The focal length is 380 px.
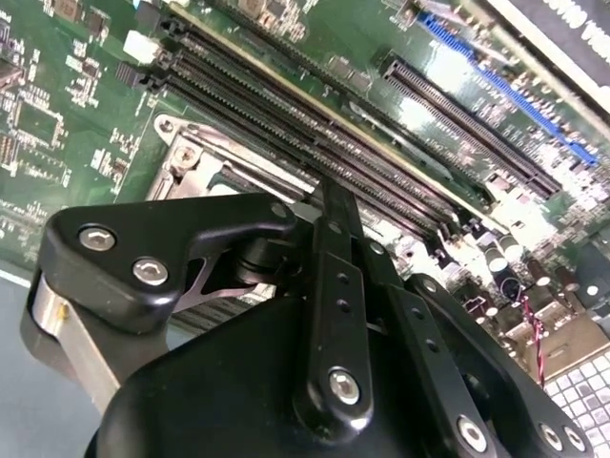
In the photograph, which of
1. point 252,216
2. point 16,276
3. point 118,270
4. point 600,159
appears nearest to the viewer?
point 118,270

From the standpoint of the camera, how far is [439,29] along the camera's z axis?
119 mm

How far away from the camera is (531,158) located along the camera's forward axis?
15.5cm

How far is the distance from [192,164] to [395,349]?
0.110m

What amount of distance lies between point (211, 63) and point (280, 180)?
0.173ft

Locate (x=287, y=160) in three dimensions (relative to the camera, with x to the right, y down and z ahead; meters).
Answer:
(-0.007, -0.027, 0.157)

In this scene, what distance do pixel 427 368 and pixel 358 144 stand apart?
0.322 feet

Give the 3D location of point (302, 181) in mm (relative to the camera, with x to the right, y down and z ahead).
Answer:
(0, -19, 162)

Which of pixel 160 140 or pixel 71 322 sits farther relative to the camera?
pixel 160 140

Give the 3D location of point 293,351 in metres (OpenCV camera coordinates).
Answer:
(-0.002, 0.024, 0.073)

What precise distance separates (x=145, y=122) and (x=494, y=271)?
17.8cm

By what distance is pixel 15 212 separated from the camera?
180mm

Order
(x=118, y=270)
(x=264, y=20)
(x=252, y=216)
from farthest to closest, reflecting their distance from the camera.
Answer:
(x=264, y=20) → (x=252, y=216) → (x=118, y=270)

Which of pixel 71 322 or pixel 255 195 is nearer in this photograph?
pixel 71 322

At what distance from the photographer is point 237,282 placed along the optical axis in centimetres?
10.8

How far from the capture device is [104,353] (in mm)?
65

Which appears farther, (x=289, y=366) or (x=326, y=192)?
(x=326, y=192)

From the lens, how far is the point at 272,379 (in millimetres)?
66

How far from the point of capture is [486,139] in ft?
0.459

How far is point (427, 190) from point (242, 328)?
0.114 metres

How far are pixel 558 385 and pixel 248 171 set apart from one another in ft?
0.591

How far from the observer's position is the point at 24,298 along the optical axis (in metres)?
0.193

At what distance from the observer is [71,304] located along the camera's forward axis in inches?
2.76
